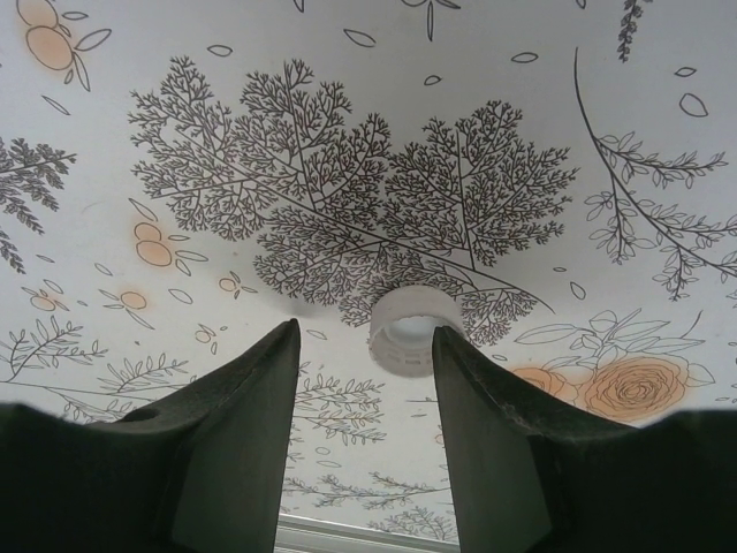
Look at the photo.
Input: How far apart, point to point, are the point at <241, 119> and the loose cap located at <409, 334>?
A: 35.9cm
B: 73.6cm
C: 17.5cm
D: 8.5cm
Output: D
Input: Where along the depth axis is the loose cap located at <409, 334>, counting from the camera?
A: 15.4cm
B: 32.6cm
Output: A
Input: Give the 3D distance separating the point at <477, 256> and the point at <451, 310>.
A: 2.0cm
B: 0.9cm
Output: A
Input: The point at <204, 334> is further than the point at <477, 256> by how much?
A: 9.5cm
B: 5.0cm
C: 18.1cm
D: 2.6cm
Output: D
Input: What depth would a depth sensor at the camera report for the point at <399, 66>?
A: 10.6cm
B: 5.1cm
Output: A
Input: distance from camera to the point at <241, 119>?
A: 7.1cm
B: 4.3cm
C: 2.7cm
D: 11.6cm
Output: D
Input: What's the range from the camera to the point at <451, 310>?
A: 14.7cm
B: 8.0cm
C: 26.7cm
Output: A
